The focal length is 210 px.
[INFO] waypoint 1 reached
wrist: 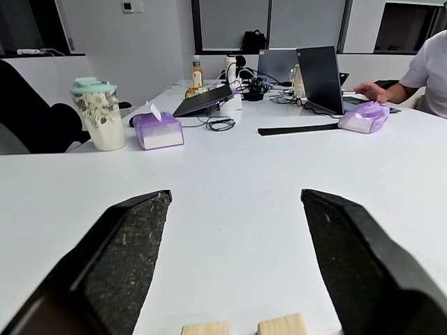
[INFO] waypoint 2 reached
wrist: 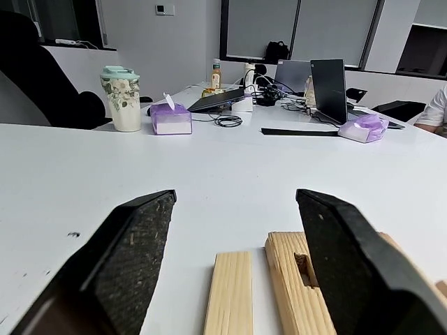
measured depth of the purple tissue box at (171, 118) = 0.563 metres
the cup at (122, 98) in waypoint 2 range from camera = 0.525 metres
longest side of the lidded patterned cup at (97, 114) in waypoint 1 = 0.159 metres
